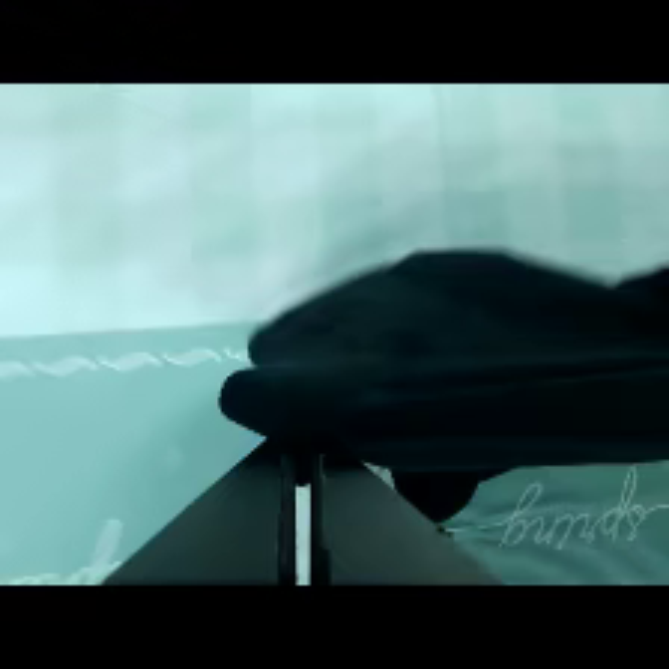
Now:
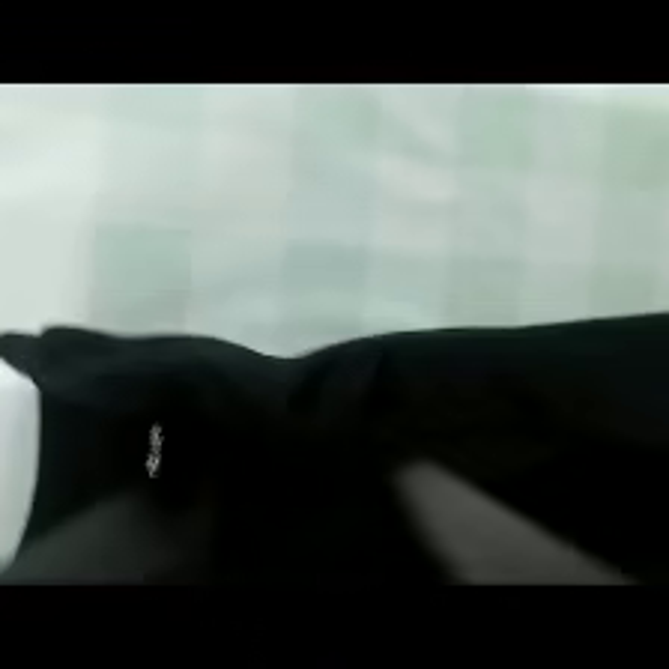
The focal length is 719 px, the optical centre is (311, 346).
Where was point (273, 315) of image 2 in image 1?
out of view
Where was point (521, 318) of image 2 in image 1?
out of view
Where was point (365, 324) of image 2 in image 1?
out of view
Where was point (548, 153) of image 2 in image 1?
out of view
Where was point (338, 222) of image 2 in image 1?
out of view
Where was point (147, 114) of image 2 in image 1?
out of view
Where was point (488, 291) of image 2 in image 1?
out of view
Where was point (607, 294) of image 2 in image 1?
out of view
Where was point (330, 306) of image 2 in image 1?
out of view
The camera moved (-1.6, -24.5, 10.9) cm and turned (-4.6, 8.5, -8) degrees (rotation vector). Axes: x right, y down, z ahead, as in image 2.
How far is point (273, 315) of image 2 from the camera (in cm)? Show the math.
Match in image 1: out of view, so can't triangulate
Depth ≈ 30.0 cm
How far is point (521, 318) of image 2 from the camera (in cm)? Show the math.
Match in image 1: out of view, so can't triangulate
Depth ≈ 33.3 cm
